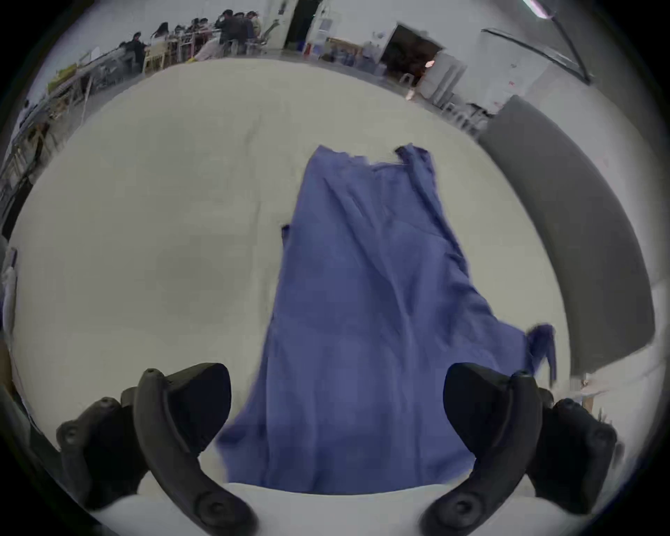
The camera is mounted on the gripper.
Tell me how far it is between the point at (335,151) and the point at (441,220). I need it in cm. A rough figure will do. I get 22 centimetres.
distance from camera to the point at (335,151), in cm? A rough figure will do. Looks like 31 centimetres.
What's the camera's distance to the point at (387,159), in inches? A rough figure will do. That's 14 inches.
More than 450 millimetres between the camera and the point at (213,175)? No.
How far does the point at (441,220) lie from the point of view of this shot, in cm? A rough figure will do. 29 centimetres.
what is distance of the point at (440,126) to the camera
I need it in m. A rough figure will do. The point at (440,126) sits about 0.74 metres away.
